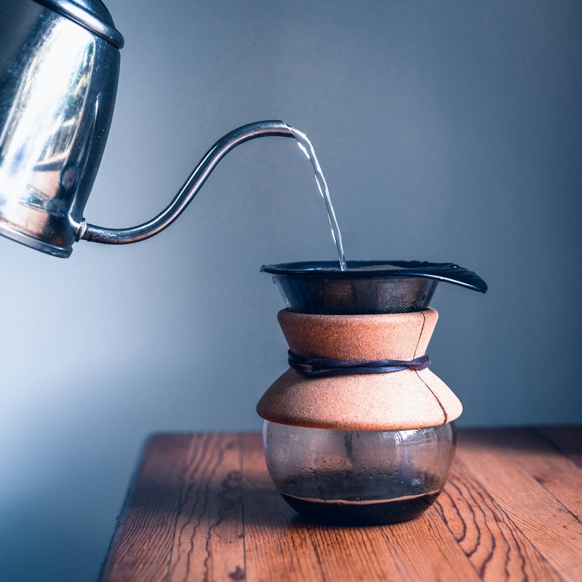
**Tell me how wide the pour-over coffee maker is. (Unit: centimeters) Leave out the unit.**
11.5

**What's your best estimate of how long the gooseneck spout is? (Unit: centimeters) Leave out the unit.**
14.8

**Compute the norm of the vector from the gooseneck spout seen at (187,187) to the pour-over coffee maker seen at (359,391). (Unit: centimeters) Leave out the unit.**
16.7

